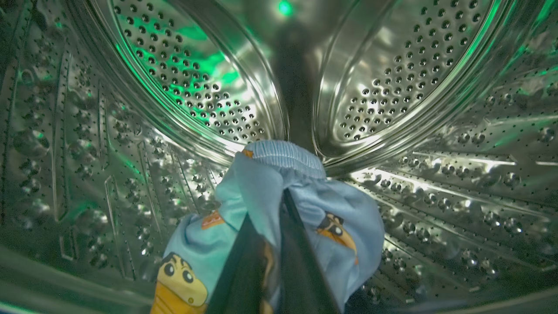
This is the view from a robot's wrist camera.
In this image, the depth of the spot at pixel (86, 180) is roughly 0.234 m.
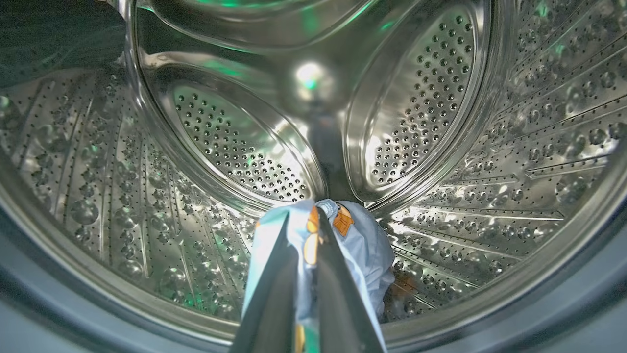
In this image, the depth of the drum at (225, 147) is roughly 0.448 m.
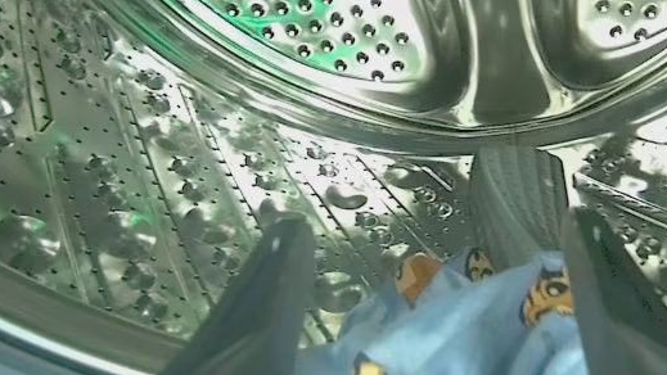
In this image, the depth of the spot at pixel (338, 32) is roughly 0.459 m.
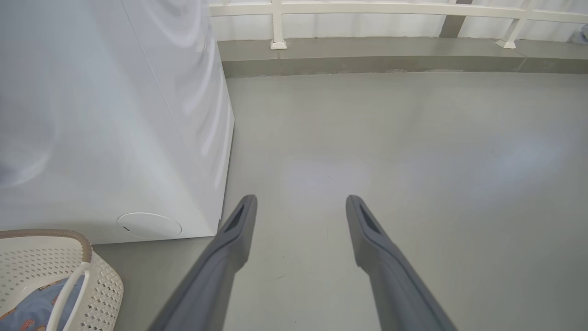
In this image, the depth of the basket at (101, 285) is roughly 0.335 m.
